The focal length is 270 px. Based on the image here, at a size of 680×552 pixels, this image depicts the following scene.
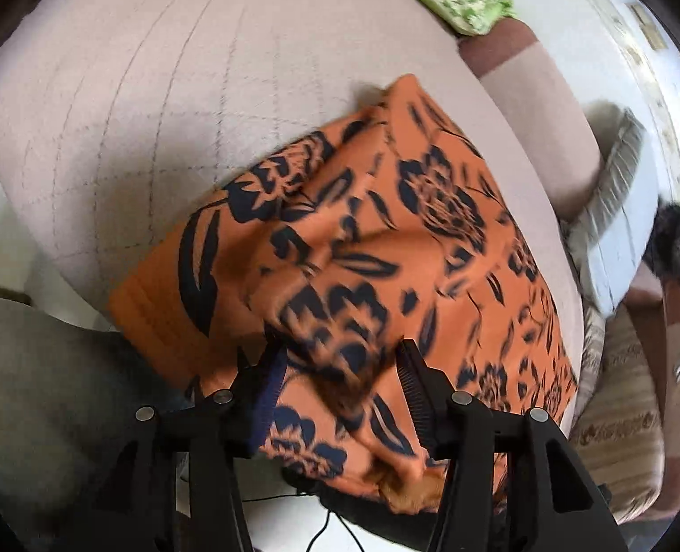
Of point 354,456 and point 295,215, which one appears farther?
point 354,456

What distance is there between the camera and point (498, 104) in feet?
1.52

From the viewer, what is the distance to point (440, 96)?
278 mm

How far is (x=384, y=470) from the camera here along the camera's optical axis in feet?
0.47

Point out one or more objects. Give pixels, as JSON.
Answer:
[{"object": "pale quilted table", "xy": [122, 124]}, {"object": "striped seat", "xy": [620, 426]}]

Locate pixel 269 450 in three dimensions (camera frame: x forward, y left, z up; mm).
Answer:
(117, 37, -90)

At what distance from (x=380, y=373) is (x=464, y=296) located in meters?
0.08

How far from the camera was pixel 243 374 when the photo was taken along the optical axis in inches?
3.40

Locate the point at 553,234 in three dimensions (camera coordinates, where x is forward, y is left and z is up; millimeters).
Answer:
(475, -481, 97)

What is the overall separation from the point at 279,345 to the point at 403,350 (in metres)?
0.05

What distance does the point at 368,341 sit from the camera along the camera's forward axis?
11.4 cm

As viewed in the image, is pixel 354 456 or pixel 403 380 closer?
pixel 403 380

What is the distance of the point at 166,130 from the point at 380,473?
243 millimetres

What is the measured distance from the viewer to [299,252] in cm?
11.0

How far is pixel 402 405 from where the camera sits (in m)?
0.12

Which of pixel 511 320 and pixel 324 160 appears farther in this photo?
pixel 511 320

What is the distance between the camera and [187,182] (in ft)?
0.37

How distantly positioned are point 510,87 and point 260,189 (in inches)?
25.64
